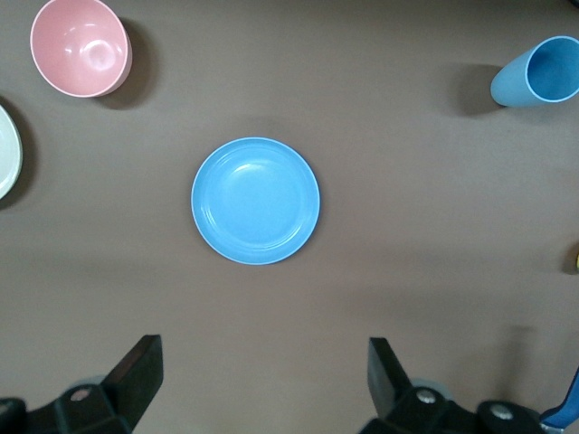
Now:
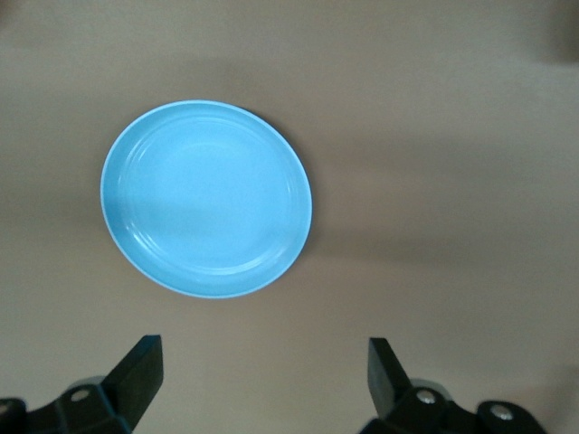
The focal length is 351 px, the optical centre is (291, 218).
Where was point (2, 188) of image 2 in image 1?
[128, 193]
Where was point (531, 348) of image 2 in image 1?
[480, 310]
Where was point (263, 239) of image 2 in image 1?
[289, 224]
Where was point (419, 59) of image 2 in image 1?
[378, 115]
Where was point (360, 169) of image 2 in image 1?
[348, 179]
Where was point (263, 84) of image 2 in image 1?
[290, 130]
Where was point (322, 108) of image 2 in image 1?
[324, 142]
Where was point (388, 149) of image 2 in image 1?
[365, 166]
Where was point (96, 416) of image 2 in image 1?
on the gripper
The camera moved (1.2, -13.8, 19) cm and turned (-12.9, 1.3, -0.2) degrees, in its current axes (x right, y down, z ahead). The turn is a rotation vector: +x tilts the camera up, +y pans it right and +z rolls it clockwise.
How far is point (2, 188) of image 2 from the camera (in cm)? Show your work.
Same point in image 1: (128, 193)
Lens distortion: small
Without the rotation = (128, 193) rotated by (12.9, -1.3, 0.2) degrees = (111, 109)
Parallax in x = 111 - 2 = 109 px
Pixels from centre = 111 - 291 = -180 px
Depth = (focal length * move right - pixels from centre * move ahead) / parallax = (351 * 1.2 - (-180) * 19) / 109 = (421.2 - (-3420)) / 109 = 3841.2 / 109 = 35.2 cm
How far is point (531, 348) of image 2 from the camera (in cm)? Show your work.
Same point in image 1: (480, 310)
Lens distortion: small
Without the rotation = (480, 310) rotated by (12.9, -1.3, 0.2) degrees = (464, 229)
Parallax in y = 229 - 348 = -119 px
Pixels from centre = 229 - 218 = 11 px
Depth = (focal length * move down - pixels from centre * move ahead) / parallax = (351 * (-13.8) - 11 * 19) / (-119) = (-4843.8 - 209) / (-119) = -5052.8 / (-119) = 42.5 cm
